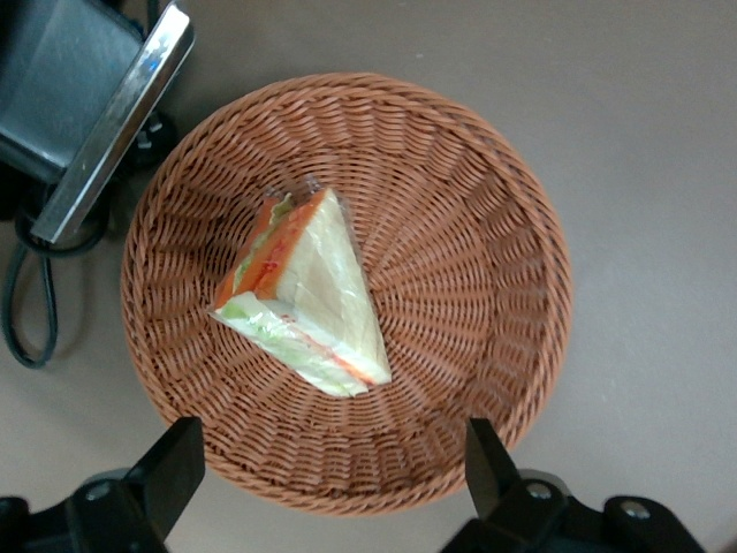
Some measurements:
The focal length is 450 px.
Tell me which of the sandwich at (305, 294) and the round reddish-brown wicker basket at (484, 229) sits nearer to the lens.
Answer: the sandwich
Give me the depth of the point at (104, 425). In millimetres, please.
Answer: 370 millimeters
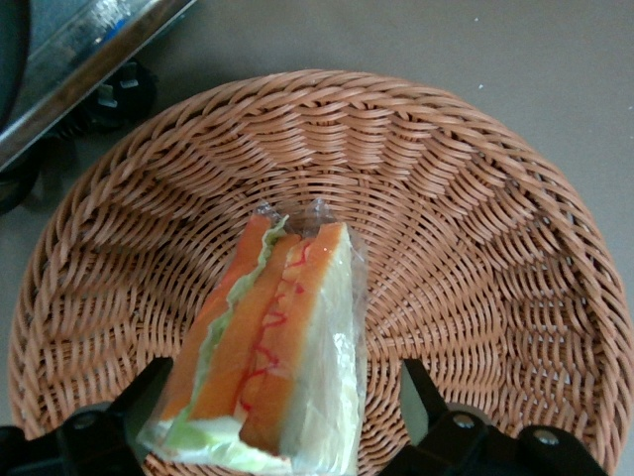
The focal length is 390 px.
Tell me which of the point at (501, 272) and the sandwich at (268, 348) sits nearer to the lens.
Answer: the sandwich at (268, 348)
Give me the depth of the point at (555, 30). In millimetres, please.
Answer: 215 millimeters
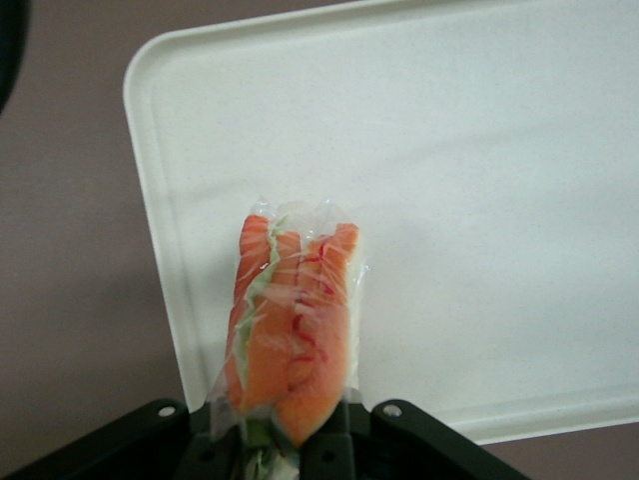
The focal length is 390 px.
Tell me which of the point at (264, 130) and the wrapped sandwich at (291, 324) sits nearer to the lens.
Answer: the wrapped sandwich at (291, 324)
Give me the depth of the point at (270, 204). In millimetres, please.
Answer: 231 millimeters
